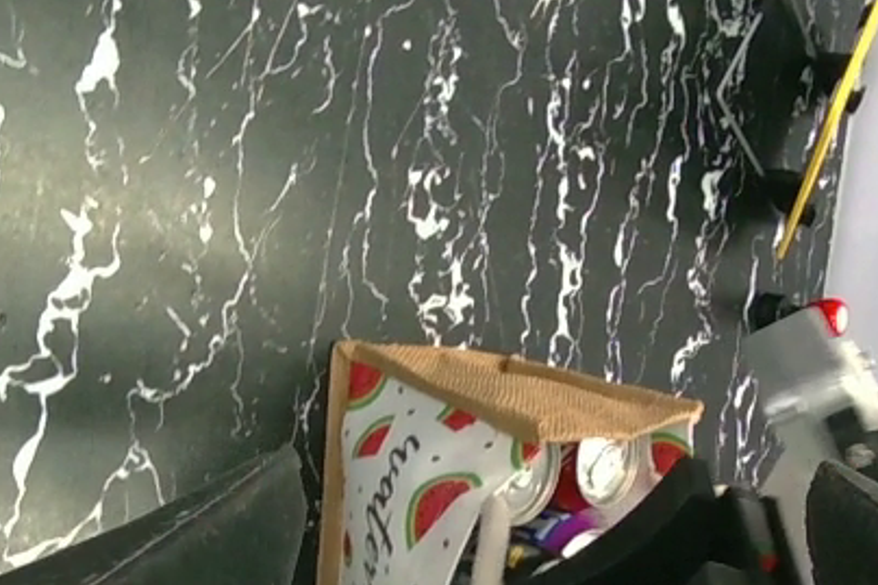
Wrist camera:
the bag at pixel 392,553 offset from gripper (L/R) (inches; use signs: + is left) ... 3
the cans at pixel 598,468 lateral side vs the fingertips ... right
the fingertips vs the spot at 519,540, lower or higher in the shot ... higher
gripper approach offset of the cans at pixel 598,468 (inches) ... 7
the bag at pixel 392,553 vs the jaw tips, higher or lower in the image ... lower
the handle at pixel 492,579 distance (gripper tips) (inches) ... 6
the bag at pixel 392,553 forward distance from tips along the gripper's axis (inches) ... 4
